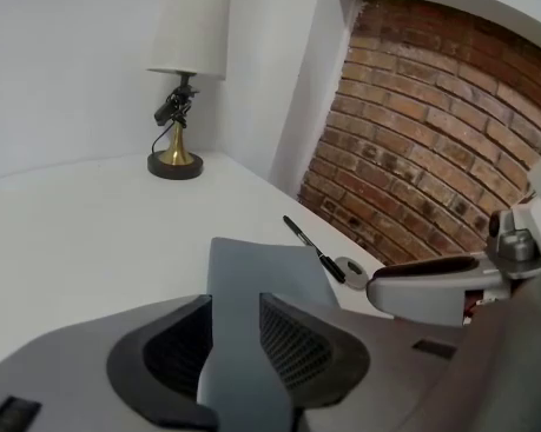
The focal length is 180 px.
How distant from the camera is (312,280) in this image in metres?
0.227

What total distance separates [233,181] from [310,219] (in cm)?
19.2

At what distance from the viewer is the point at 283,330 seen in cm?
8.1

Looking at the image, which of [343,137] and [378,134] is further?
[343,137]

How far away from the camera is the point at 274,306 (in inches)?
3.52

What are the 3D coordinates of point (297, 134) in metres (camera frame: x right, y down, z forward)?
(0.097, -0.268, 0.566)

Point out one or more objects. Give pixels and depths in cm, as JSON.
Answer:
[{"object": "cover", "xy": [263, 267], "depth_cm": 22.0}, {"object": "pen", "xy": [311, 247], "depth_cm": 28.0}, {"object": "lamp", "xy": [183, 79], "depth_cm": 26.2}]

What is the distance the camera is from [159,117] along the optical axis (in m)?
0.250

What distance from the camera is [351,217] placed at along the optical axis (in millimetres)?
628

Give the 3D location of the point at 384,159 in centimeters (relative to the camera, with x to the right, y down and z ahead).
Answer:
(36.4, -17.0, 51.7)

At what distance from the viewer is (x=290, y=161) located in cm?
62.5

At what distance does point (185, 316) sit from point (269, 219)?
0.841ft

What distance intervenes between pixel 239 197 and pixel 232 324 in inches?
9.77

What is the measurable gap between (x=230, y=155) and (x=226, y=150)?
2.9cm

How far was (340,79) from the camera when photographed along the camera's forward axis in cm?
52.0

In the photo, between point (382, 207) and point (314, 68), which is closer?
point (314, 68)

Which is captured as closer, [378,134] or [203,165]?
[203,165]

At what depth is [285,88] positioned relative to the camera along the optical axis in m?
0.455
